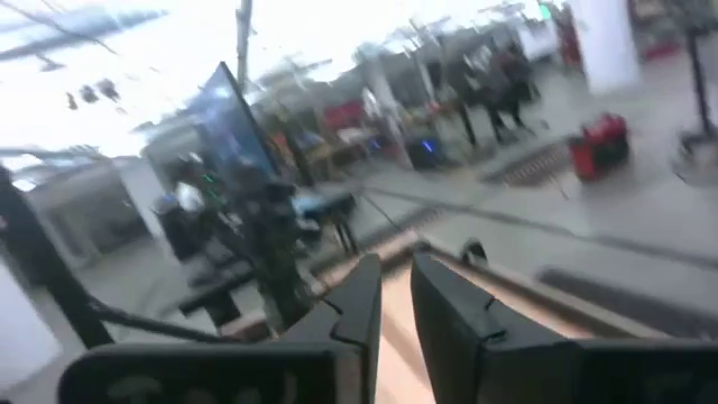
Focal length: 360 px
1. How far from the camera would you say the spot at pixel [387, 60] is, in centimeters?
465.1cm
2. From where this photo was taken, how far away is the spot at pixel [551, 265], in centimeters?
213.4cm
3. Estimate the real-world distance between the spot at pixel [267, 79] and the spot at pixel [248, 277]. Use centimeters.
385.1cm
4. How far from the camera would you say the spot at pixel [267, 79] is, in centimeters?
440.4cm
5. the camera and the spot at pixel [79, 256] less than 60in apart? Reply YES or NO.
NO
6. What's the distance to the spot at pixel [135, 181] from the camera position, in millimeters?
3803mm
